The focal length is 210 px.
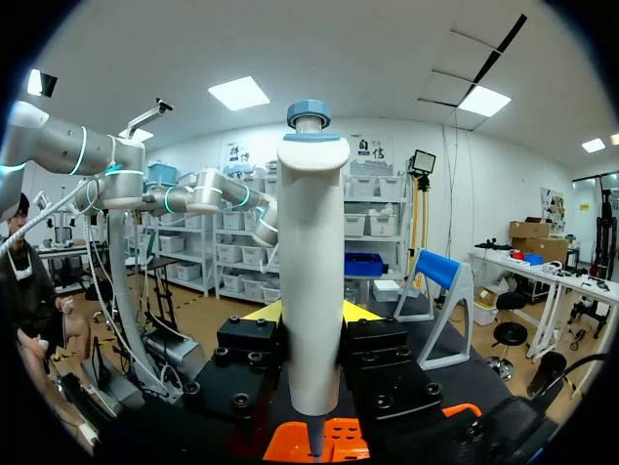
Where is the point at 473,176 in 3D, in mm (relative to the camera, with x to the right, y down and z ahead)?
(2462, -828, 2296)

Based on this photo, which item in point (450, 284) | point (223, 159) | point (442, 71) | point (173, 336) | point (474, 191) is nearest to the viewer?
point (450, 284)

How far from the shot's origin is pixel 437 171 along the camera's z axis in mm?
2403

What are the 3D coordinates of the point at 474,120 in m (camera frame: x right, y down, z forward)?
(2.400, -1.616, 1.942)

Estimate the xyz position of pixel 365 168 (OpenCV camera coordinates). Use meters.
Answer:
(0.754, -0.859, 2.611)

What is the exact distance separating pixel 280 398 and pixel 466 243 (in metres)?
3.11

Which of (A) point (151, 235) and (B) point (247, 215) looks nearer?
(A) point (151, 235)

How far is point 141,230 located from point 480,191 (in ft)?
19.66

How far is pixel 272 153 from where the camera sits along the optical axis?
9.401 feet

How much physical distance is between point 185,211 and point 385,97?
8.062ft

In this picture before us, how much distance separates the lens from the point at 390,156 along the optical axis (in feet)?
8.33

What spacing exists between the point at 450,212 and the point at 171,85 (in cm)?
396.0

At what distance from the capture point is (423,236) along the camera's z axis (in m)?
2.12

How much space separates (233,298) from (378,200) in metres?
2.25

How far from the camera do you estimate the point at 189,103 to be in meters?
2.01

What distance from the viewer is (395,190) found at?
2048 millimetres

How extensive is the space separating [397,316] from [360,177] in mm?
1752

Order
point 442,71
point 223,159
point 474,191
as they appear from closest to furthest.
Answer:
point 442,71 < point 474,191 < point 223,159

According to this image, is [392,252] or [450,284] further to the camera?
[392,252]

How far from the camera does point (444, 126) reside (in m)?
2.33

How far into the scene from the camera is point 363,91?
1943mm

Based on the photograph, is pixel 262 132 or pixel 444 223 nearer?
pixel 444 223

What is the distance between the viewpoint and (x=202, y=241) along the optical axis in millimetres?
2507
